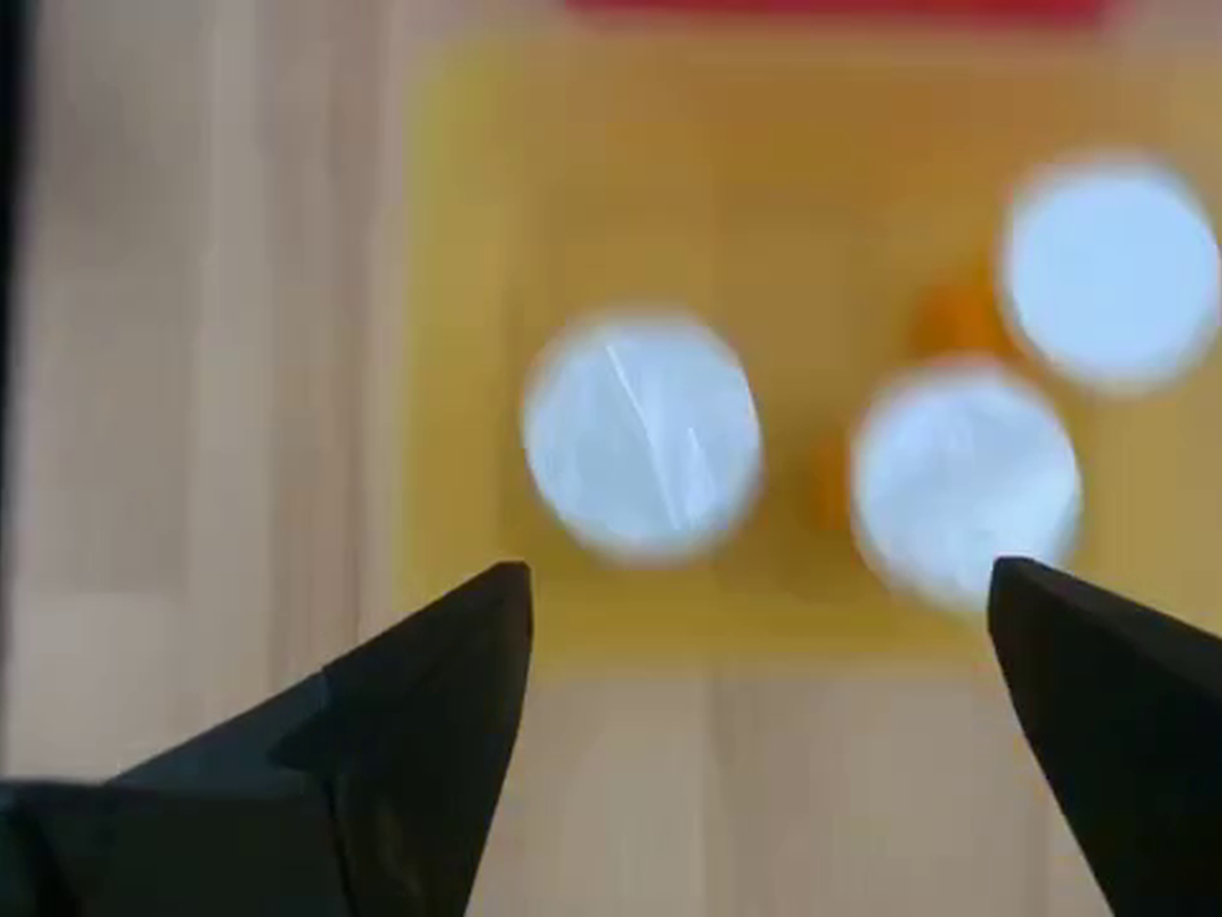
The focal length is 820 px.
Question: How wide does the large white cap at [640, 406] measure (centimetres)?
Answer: 4.3 centimetres.

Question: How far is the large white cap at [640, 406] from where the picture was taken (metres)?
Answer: 0.155 metres.

